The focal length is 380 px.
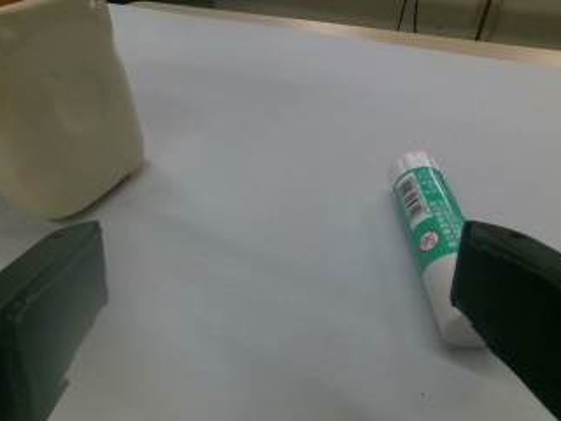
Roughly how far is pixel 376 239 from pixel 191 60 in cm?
27.9

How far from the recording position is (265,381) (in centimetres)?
14.0

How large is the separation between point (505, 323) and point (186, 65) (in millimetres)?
354

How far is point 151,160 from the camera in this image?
24.6cm

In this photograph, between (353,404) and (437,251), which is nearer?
(353,404)

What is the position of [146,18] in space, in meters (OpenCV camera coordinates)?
(-0.177, -0.254, 0.486)

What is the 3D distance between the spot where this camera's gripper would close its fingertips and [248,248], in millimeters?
78

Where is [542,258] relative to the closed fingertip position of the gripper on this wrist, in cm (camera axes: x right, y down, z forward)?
(5.1, 0.3, -3.7)

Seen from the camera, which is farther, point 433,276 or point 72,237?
point 433,276

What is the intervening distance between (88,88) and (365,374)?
17.5 cm

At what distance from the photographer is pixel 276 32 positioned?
0.42 meters

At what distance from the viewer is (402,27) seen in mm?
1355

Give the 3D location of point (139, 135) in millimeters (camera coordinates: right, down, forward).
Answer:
(-85, -45, 222)

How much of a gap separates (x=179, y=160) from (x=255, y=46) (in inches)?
8.13

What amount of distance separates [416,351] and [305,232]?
74mm

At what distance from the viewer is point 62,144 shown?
17.5 cm

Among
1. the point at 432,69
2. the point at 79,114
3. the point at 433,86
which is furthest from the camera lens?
the point at 432,69

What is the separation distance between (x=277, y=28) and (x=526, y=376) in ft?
1.42

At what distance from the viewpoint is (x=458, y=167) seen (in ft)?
0.77

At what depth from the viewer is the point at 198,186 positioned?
0.736 ft

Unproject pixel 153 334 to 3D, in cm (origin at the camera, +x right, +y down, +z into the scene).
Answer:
(-5.3, 5.1, 15.3)

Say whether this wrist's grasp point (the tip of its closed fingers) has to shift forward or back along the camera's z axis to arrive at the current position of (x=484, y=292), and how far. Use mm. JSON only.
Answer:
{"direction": "back", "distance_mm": 27}

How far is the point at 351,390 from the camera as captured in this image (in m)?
0.14

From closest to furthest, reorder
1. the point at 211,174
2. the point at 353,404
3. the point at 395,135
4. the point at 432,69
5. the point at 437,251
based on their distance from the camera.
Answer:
the point at 353,404
the point at 437,251
the point at 211,174
the point at 395,135
the point at 432,69

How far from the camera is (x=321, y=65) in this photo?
1.154 feet

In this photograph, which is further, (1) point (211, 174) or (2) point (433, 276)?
(1) point (211, 174)

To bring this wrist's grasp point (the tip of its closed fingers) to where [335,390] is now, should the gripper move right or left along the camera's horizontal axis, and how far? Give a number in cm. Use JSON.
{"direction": "right", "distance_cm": 2.2}
